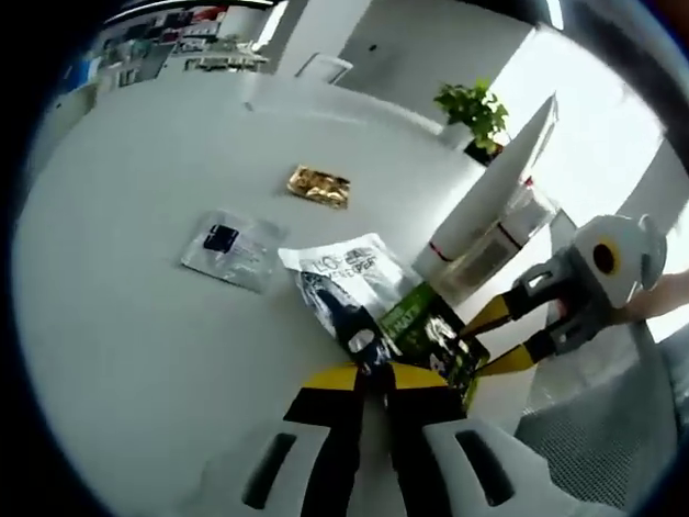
closest between the point at 351,176 and the point at 315,310 ... point at 315,310
the point at 340,152 depth (from camera) (inches) ... 12.6
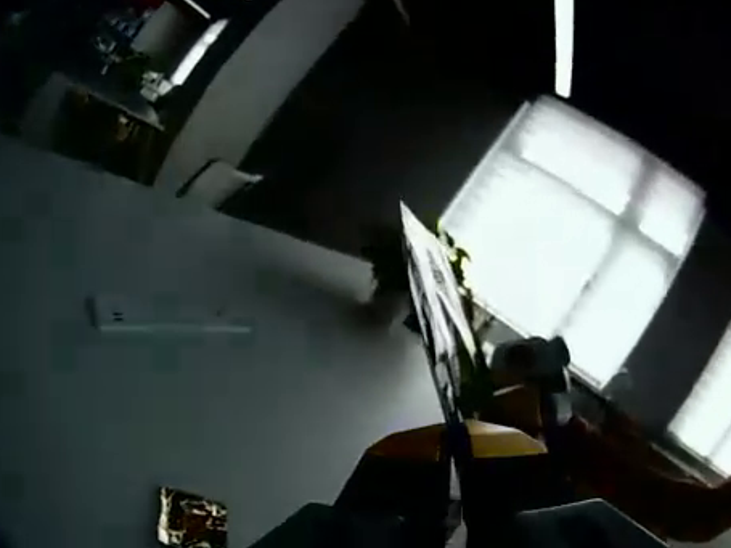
the point at 519,225 depth (from camera) (inches) ... 88.6
